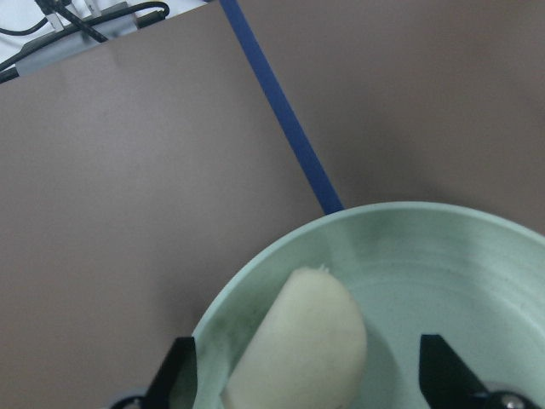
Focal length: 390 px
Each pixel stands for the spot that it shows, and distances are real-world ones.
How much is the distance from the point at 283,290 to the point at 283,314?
~1.0cm
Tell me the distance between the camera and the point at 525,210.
~19.3cm
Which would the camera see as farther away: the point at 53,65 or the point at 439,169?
the point at 53,65
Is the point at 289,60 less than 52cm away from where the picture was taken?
yep
